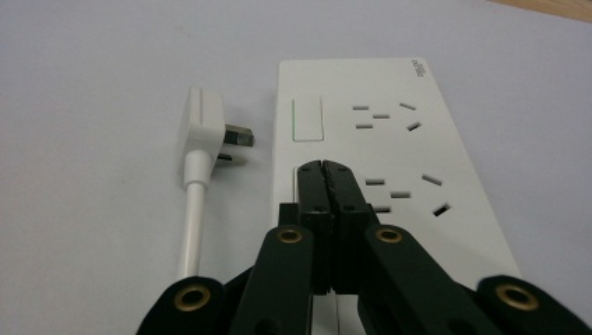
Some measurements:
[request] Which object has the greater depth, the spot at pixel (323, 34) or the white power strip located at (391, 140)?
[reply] the spot at pixel (323, 34)
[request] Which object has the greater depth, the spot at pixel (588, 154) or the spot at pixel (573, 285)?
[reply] the spot at pixel (588, 154)
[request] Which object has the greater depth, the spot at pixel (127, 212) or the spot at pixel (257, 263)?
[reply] the spot at pixel (127, 212)
